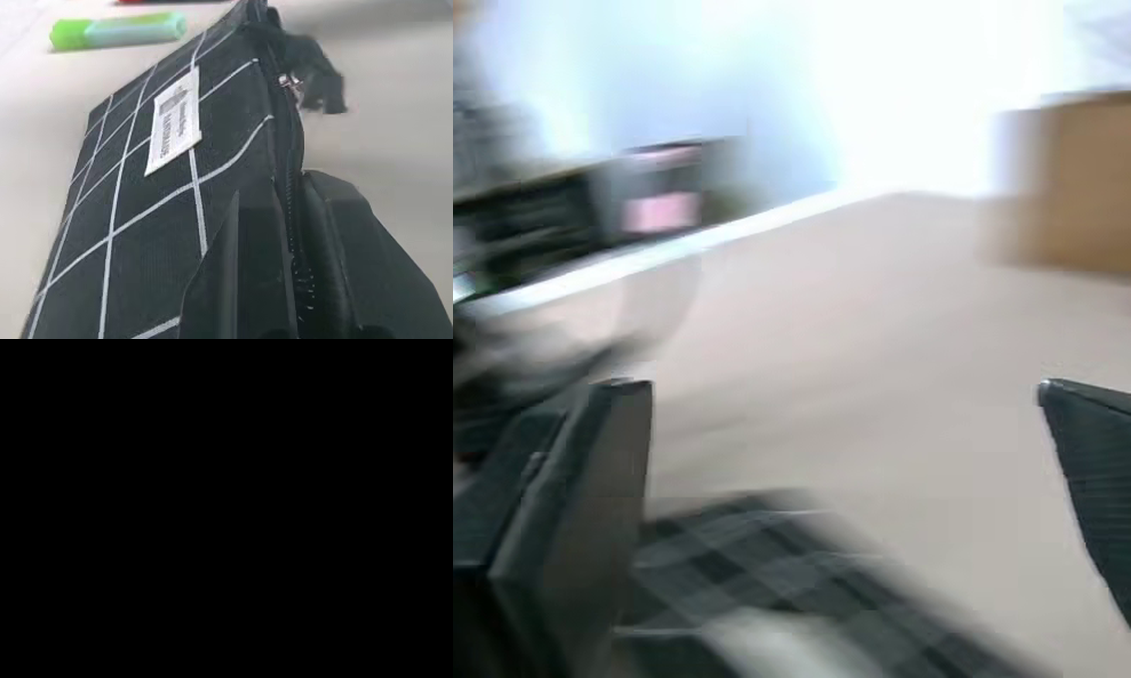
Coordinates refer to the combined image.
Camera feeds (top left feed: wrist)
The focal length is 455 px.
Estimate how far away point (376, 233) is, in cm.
7.1
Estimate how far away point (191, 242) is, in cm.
12.8
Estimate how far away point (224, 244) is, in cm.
7.1
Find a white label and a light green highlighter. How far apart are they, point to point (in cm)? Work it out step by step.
White label: pixel (172, 118), depth ≈ 18.1 cm
Light green highlighter: pixel (117, 29), depth ≈ 38.7 cm
Offset in the image plane ≈ 12.9 cm
Depth offset = 38.7 − 18.1 = 20.6 cm
Distance = √(offset in the image plane² + depth offset²) = √(12.9² + 20.6²) = 24.3 cm
